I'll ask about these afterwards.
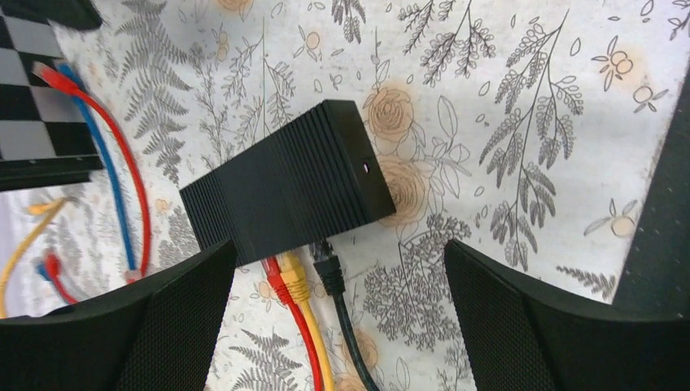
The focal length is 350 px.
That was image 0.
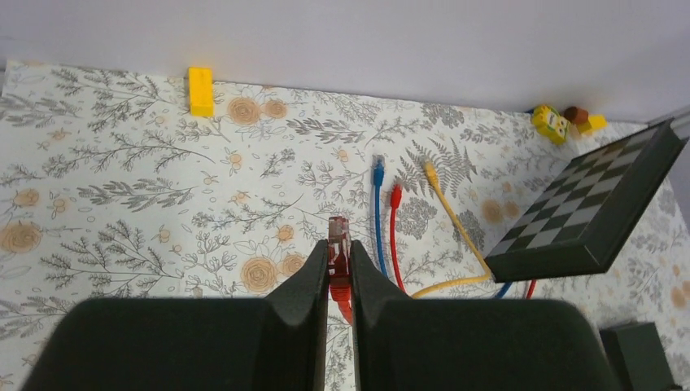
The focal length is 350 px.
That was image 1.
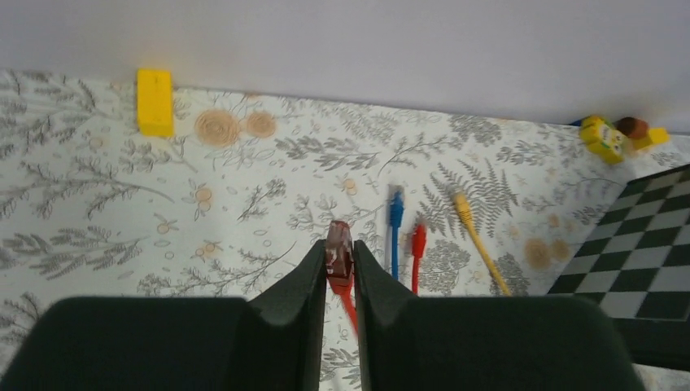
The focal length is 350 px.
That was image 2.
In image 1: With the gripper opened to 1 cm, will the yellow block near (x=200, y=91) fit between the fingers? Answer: No
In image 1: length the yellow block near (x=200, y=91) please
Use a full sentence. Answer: Measured end to end, the yellow block near (x=200, y=91) is approximately 5.7 cm.
